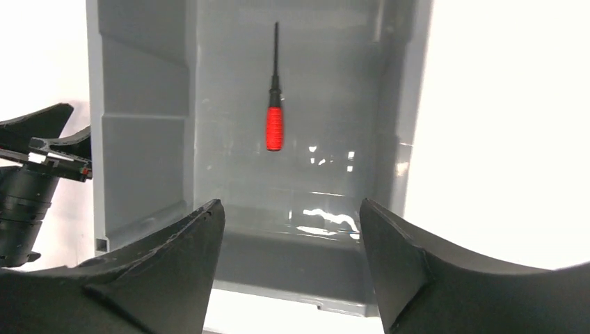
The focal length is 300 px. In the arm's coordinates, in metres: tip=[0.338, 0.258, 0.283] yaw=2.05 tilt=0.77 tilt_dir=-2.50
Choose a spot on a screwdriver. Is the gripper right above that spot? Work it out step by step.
Screwdriver: pixel (275, 109)
Going straight down, the gripper lands at: (326, 159)
Offset right in the image ~ -0.066 m
Offset up in the image ~ 0.067 m
Image right, in the arm's axes = (cos(yaw), sin(yaw)) = (cos(2.05), sin(2.05)) = (-0.461, 0.887)
Image up, in the arm's axes = (-sin(yaw), cos(yaw)) = (-0.887, -0.461)
Move = offset right * image right + offset up * image up = -0.066 * (-0.461, 0.887) + 0.067 * (-0.887, -0.461) = (-0.029, -0.089) m
Goal = tip + move = (0.338, 0.258) + (-0.029, -0.089) = (0.309, 0.169) m
Length of the move = sqrt((-0.029)**2 + (-0.089)**2) = 0.094 m
Lined up (within 0.02 m)? 0.094 >= 0.02, so no
